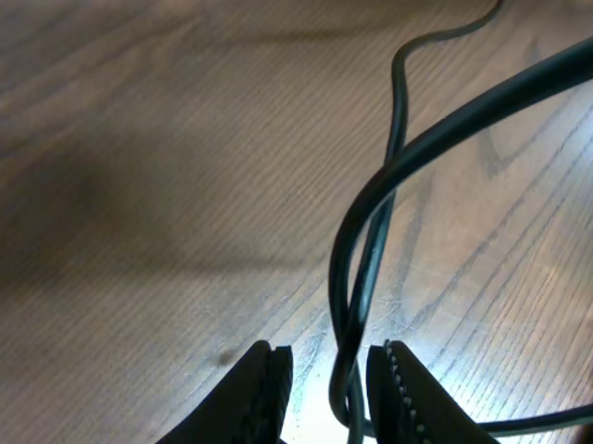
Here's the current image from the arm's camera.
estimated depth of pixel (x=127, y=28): 25.0 cm
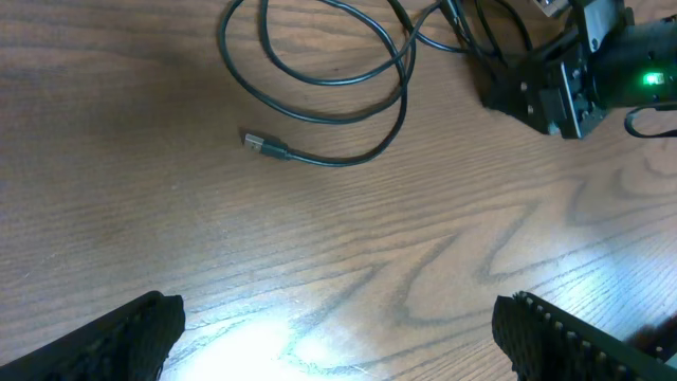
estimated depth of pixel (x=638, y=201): 42.6 cm
